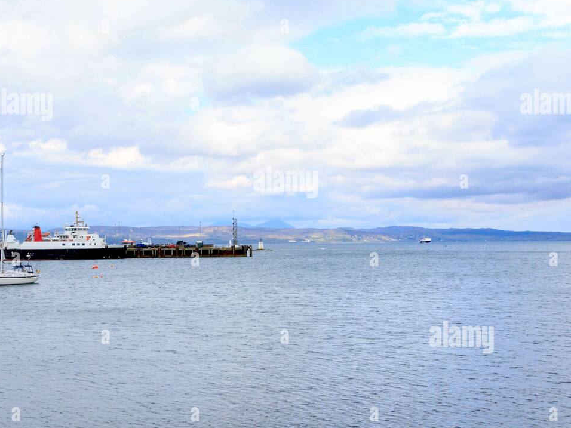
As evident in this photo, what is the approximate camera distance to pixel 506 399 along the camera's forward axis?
1134 inches

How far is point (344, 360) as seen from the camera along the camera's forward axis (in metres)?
37.8

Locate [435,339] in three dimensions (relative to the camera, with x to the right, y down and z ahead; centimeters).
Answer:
(1099, 918, 4515)

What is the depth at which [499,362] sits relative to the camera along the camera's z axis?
1466 inches

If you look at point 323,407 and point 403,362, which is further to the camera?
point 403,362

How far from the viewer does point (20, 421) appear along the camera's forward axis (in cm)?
2554

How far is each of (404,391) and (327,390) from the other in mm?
3786

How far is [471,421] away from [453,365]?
11.2m

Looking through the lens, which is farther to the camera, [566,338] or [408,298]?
[408,298]

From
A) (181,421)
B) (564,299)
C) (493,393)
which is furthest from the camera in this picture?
(564,299)

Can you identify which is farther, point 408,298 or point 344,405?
point 408,298

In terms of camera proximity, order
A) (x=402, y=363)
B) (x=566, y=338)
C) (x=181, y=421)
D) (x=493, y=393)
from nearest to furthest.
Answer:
(x=181, y=421) → (x=493, y=393) → (x=402, y=363) → (x=566, y=338)

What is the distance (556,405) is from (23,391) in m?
25.2

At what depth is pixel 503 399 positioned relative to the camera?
28.7 metres

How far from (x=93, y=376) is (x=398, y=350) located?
19467 millimetres

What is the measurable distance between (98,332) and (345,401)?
1090 inches

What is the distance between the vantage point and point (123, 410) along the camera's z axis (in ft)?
88.6

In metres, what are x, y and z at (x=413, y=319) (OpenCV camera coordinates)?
(11.75, 9.69, 56.84)

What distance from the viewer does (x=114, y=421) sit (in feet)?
83.6

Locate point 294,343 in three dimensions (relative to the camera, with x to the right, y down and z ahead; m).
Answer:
(0.66, 9.26, 44.09)

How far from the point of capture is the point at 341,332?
160ft

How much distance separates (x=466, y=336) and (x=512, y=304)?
84.4 ft

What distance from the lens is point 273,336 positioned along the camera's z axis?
47279 millimetres
